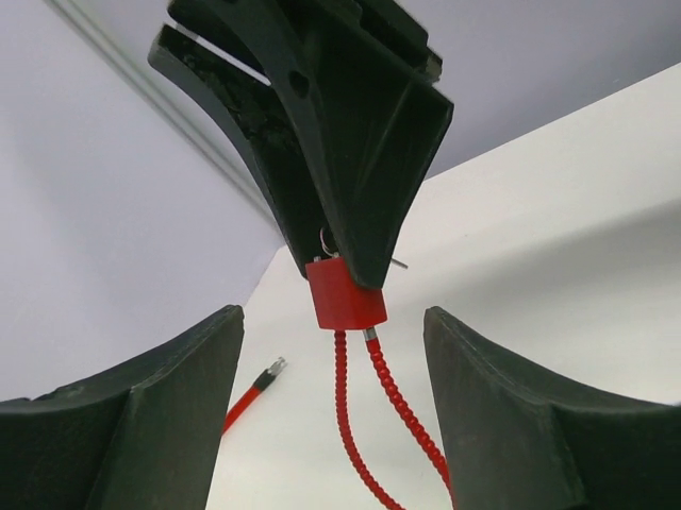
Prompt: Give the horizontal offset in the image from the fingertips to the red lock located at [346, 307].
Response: 0.005m to the right

